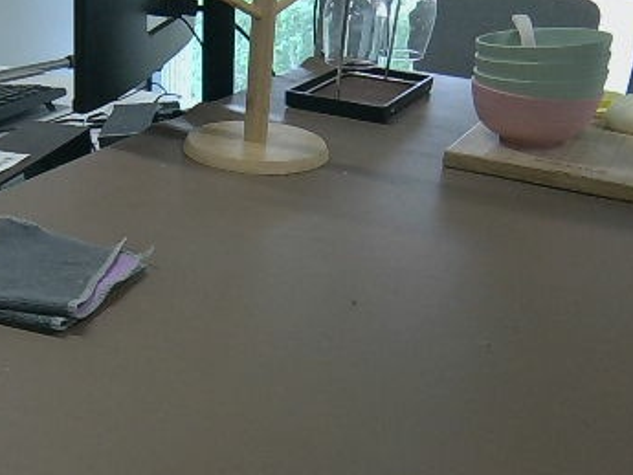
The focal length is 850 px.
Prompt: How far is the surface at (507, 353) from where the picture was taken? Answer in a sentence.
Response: The camera is 53.6 centimetres from the surface at (507, 353).

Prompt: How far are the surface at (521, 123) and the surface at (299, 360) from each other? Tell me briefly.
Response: 47.1 centimetres

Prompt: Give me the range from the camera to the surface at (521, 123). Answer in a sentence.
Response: It's 88.4 centimetres away.

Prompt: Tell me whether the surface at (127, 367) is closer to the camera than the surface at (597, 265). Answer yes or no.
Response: yes

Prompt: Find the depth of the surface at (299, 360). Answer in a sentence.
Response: Its depth is about 50.6 centimetres.

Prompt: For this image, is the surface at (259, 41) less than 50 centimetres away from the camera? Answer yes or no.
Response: no

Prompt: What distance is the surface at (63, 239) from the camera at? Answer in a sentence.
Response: I'd say 61.7 centimetres.

